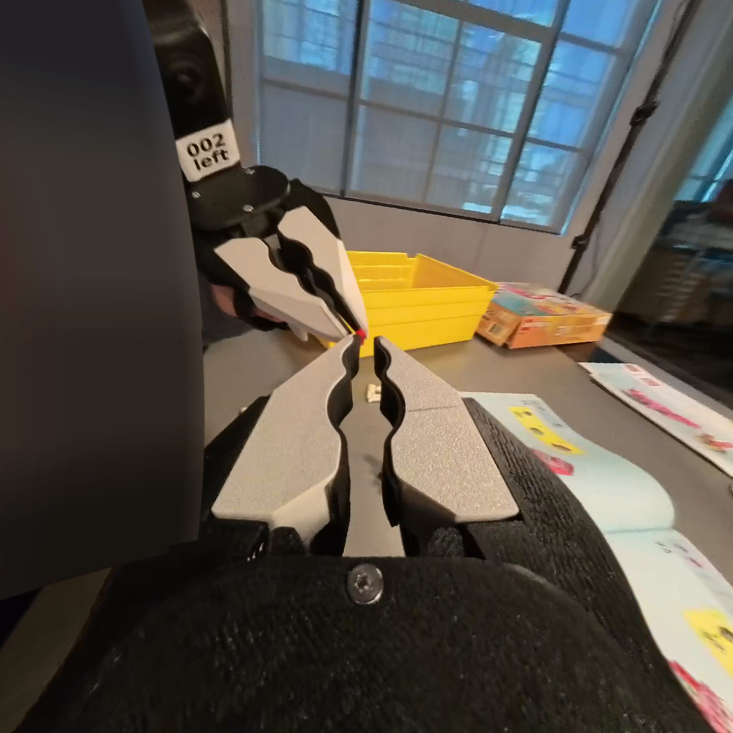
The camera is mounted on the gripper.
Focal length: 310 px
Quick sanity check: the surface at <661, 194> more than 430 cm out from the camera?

no

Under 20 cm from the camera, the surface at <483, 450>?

yes

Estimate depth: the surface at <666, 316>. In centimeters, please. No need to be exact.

310 cm

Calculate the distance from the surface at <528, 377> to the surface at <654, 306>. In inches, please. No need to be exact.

148 in

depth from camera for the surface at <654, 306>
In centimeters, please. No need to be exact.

309 cm

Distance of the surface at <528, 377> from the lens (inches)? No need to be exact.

18 in

